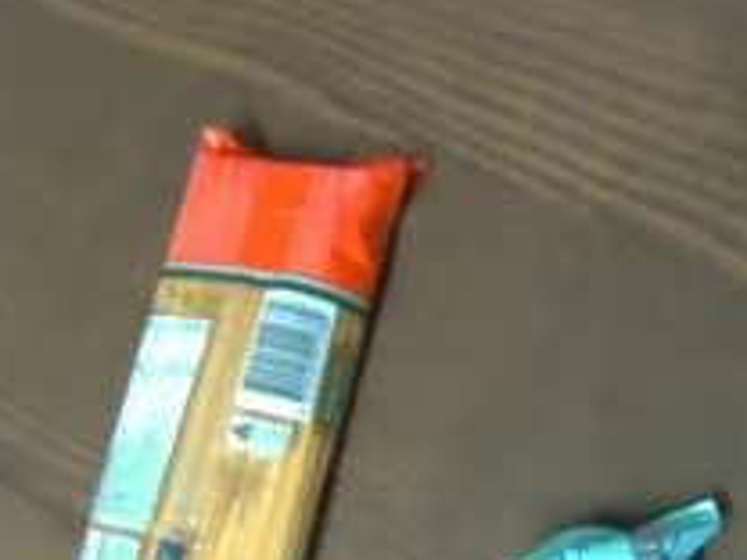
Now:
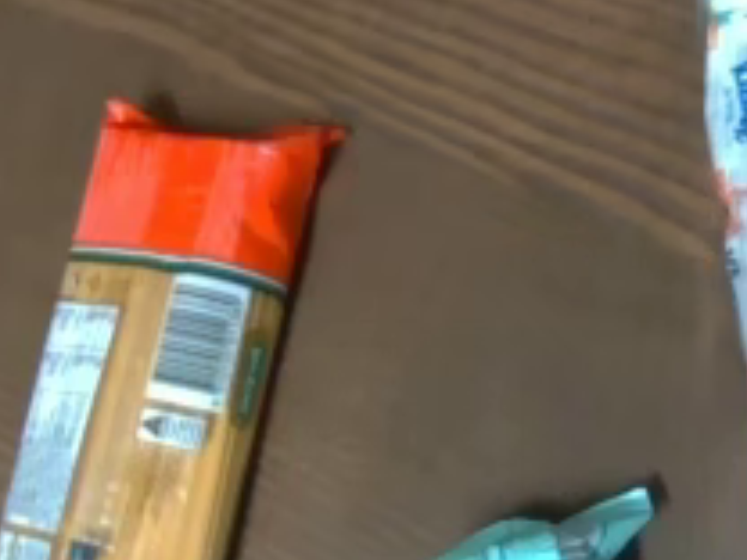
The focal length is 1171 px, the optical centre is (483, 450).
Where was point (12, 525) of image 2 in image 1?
[101, 525]
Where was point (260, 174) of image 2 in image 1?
[349, 198]
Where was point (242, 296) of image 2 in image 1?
[329, 312]
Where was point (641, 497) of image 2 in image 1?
[709, 508]
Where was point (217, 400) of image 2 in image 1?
[303, 409]
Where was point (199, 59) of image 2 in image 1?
[288, 93]
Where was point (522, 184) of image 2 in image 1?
[596, 215]
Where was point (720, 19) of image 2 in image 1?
out of view
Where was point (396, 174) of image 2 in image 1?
[476, 203]
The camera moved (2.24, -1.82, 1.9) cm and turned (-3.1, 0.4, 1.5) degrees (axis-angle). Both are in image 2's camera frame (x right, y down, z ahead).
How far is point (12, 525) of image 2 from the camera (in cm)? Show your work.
Match in image 1: (101, 525)
Lens distortion: small
With the camera's turn undone = (101, 525) rotated by (3.1, -0.4, -1.5) degrees = (94, 472)
Parallax in x = 94 − 12 = 82 px
Pixels from centre = 94 − 483 = -389 px
Depth = (focal length × move right − pixels from centre × move ahead) ÷ parallax = (1171 × 2.24 − (-389) × 1.9) ÷ 82 = (2623.04 − (-739.1)) ÷ 82 = 3362.14 ÷ 82 = 41.0 cm
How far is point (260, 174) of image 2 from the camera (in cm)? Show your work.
Match in image 1: (349, 198)
Lens distortion: small
With the camera's turn undone = (349, 198) rotated by (3.1, -0.4, -1.5) degrees = (331, 134)
Parallax in x = 331 − 260 = 71 px
Pixels from centre = 331 − 483 = -152 px
Depth = (focal length × move right − pixels from centre × move ahead) ÷ parallax = (1171 × 2.24 − (-152) × 1.9) ÷ 71 = (2623.04 − (-288.8)) ÷ 71 = 2911.84 ÷ 71 = 41.0 cm
